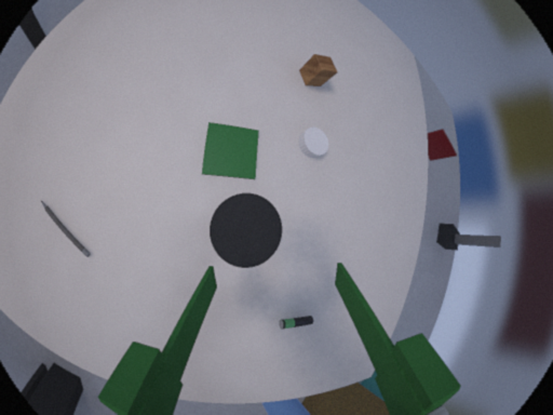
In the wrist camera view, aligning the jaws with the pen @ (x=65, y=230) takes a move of 245 mm to the left and 21 mm up.
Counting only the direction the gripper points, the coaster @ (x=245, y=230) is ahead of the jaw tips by 99 mm.
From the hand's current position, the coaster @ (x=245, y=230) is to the left.
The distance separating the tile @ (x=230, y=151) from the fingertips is 155 mm.
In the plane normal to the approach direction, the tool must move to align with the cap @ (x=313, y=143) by 54 mm to the right and 106 mm up.
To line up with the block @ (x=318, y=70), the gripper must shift right.
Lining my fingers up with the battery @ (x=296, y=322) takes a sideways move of 30 mm to the right.
